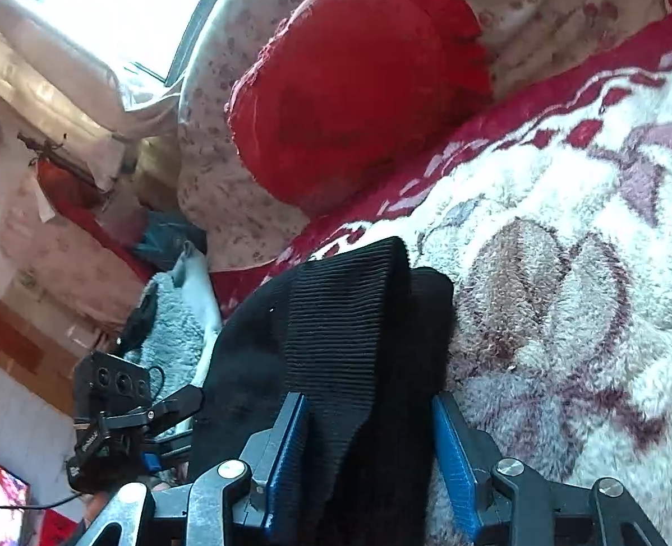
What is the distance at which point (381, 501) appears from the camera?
0.09 m

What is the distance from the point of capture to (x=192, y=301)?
0.68m

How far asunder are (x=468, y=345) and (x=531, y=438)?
45mm

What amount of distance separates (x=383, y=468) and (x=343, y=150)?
39.4 centimetres

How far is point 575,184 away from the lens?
11.9 cm

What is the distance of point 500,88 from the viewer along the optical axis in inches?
13.32

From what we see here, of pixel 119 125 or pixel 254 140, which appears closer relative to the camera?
pixel 254 140

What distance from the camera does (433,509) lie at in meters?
0.09

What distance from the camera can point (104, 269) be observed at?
1.32m

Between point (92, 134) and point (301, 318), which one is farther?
point (92, 134)

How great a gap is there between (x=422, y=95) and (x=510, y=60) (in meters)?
0.12

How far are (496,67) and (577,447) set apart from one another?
413mm

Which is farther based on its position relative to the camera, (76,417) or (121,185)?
(121,185)

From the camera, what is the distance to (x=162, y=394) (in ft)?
1.72

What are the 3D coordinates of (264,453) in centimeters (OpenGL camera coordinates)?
(-2.1, -4.9, -8.4)

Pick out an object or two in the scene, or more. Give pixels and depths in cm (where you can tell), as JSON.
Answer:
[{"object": "red pillow", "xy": [360, 81], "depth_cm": 35.9}, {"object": "ribbed band", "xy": [343, 322]}]

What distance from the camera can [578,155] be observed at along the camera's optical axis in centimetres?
12.7

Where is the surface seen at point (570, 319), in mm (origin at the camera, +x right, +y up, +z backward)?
(75, -13, -92)
